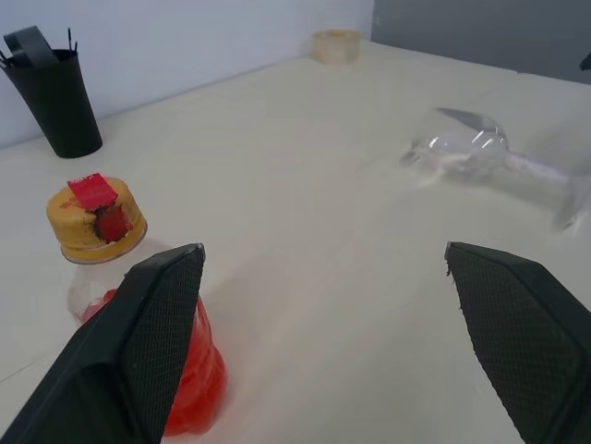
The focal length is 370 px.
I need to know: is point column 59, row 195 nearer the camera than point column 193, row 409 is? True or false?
True.
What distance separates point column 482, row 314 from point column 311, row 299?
A string stretched from point column 482, row 314 to point column 311, row 299 would measure 18.1 cm.
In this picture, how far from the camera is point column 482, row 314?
In this image, the depth of point column 482, row 314 is roughly 8.4 cm.
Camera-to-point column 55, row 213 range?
Looking through the camera, point column 55, row 213 is about 11.6 cm away.
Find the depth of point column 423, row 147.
The range from the camera to point column 423, row 147 is 36.9 cm.
